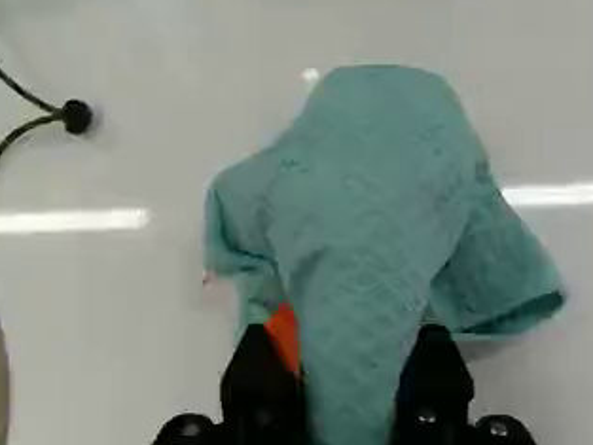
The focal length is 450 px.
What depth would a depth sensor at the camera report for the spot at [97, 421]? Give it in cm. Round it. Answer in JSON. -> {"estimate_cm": 21}
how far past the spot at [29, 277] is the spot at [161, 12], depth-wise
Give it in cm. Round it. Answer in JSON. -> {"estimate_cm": 5}
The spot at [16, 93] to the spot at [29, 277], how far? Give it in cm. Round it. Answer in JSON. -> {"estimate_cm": 12}
